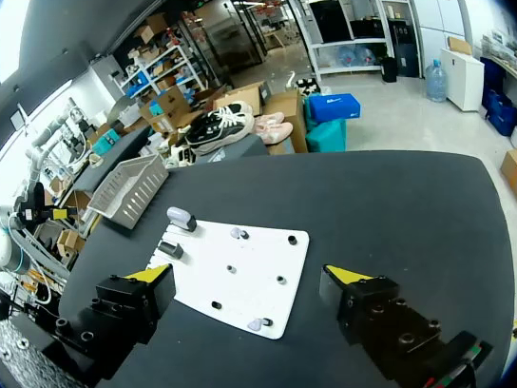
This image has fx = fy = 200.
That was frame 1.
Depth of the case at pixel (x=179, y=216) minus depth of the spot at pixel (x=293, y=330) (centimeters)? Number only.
14.7

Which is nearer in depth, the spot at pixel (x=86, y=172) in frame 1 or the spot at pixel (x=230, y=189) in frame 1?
spot at pixel (x=230, y=189) in frame 1

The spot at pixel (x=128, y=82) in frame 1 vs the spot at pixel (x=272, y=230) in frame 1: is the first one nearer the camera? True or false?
False

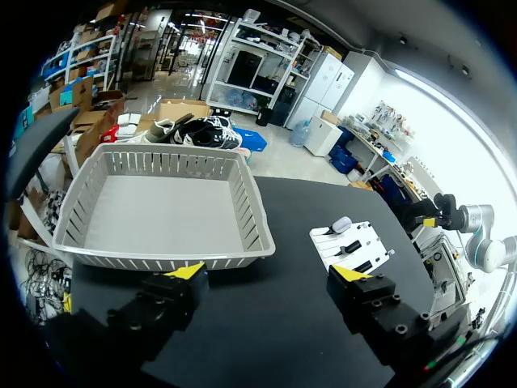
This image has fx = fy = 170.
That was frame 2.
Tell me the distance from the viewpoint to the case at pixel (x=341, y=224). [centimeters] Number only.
36.3

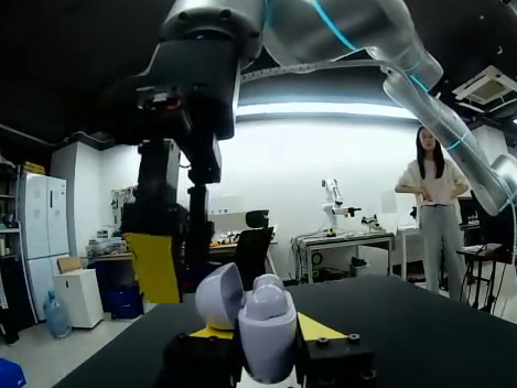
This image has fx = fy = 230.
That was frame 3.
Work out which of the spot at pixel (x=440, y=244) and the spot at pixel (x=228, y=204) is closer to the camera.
spot at pixel (x=440, y=244)

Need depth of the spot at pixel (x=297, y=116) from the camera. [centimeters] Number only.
339.7

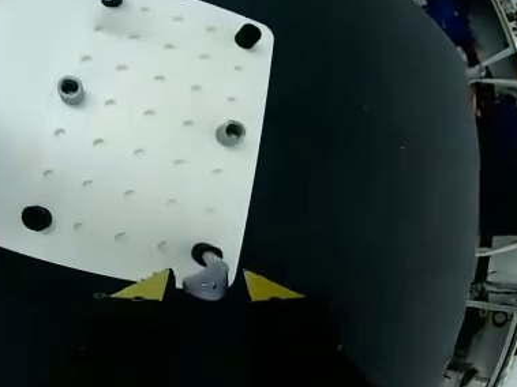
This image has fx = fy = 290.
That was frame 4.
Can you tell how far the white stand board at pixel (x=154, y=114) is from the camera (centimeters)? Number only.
12.7

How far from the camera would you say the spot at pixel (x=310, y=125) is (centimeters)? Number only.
18.0

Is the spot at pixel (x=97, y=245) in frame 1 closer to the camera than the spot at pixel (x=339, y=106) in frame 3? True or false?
True

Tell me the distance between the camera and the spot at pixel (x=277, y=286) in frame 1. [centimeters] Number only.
24.7

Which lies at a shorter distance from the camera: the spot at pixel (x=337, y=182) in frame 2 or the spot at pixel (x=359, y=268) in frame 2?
spot at pixel (x=359, y=268) in frame 2

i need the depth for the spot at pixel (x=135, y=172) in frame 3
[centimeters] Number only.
333.4

